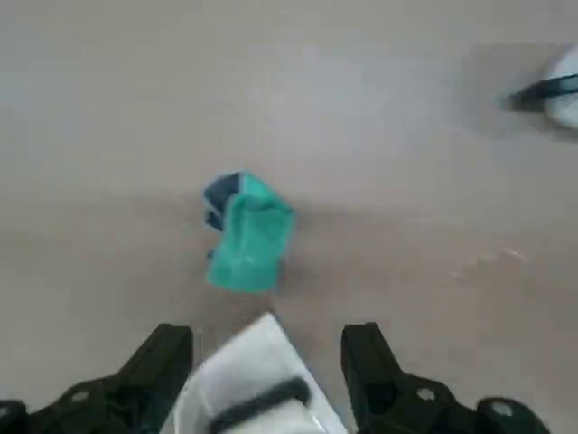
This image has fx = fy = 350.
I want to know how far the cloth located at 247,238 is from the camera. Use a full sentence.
Relative to the camera, the cloth located at 247,238 sits at a depth of 373 mm.
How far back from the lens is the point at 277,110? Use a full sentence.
The point at 277,110 appears at a camera distance of 389 mm.
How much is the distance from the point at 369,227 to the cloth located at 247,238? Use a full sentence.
The 3D distance between the point at 369,227 and the cloth located at 247,238 comes to 145 mm.
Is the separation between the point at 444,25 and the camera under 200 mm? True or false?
False
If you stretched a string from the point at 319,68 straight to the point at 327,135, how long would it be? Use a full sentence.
The distance of the point at 319,68 from the point at 327,135 is about 72 mm.
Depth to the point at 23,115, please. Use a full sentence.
In camera coordinates, the point at 23,115 has a depth of 402 mm.
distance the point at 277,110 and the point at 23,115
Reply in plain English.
Straight-line distance, the point at 277,110 to the point at 23,115: 296 mm.
